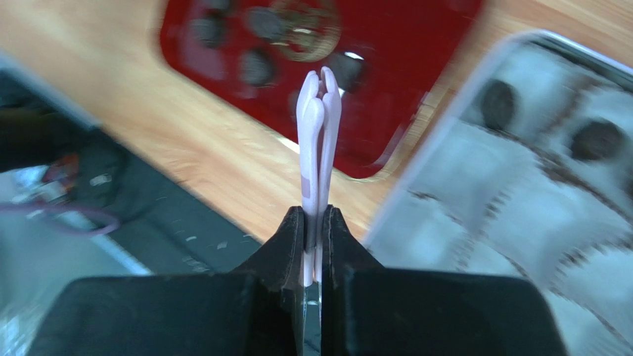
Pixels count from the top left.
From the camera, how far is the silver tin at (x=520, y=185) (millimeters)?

205 millimeters.

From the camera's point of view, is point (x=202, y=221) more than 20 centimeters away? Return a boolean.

True

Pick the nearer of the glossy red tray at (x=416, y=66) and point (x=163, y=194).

The glossy red tray at (x=416, y=66).

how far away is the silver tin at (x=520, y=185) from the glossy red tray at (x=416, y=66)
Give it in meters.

0.108 meters.

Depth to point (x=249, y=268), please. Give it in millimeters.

78 millimeters.

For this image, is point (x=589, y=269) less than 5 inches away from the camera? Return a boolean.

False

